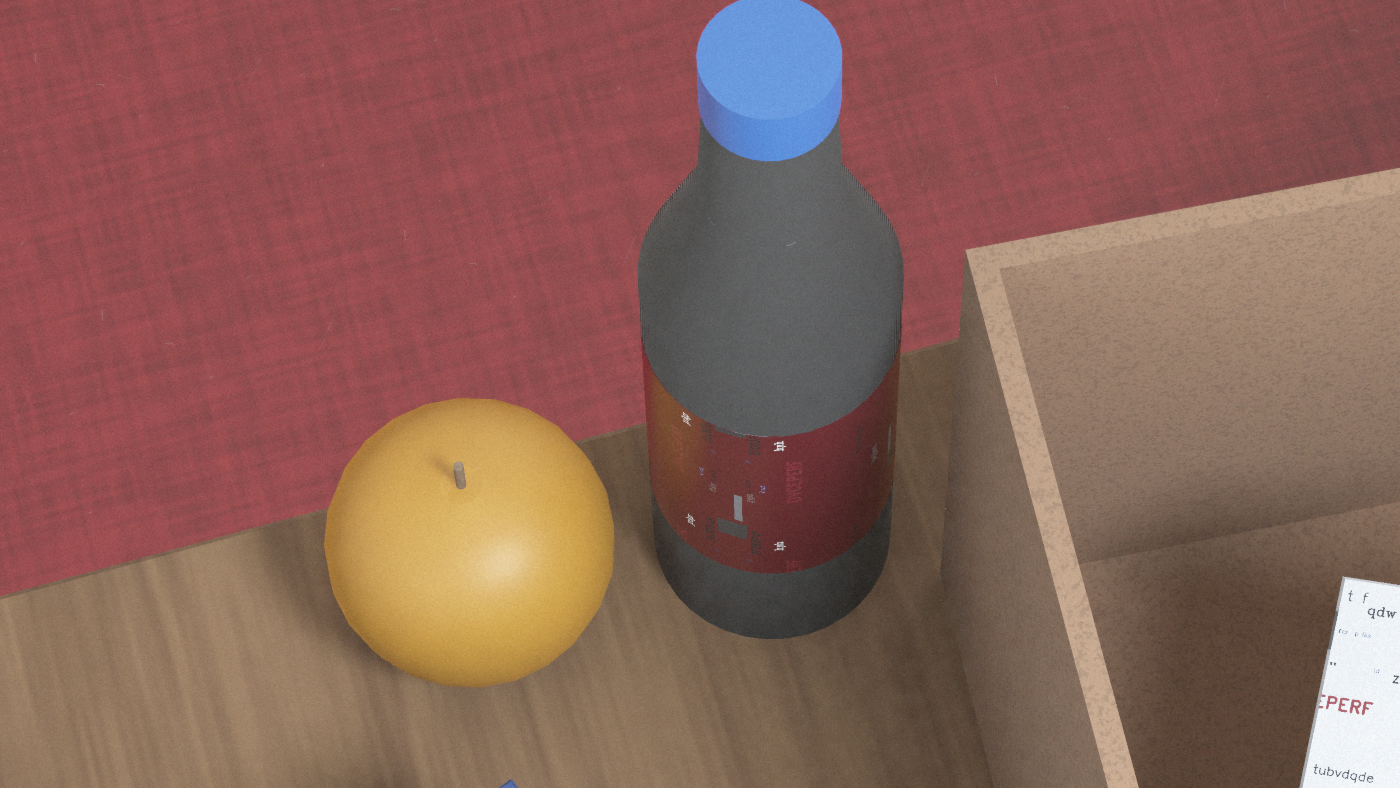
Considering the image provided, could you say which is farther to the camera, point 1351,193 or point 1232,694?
point 1232,694

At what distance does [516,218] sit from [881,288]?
117.2cm

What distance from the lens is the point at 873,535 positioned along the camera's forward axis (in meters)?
1.057

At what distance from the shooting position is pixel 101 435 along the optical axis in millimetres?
2070

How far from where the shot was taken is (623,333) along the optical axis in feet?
6.858

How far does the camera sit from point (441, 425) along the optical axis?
1.041m

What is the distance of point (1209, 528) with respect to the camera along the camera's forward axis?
3.550 ft

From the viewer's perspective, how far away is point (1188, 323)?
0.977 metres

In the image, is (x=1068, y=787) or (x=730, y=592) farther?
(x=730, y=592)

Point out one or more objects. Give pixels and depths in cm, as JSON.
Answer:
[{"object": "bottle", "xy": [771, 341], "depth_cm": 94.7}]

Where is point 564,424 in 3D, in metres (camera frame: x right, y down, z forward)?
(-0.065, 0.015, 2.069)

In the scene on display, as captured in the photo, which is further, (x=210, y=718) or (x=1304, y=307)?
(x=210, y=718)

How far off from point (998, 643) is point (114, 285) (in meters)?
1.164

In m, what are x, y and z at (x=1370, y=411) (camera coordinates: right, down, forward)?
(0.161, 0.004, 1.039)

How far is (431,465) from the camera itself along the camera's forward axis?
1.032 metres

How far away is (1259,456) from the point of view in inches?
41.31

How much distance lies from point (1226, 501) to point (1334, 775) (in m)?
0.148

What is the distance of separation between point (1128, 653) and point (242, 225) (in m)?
1.108
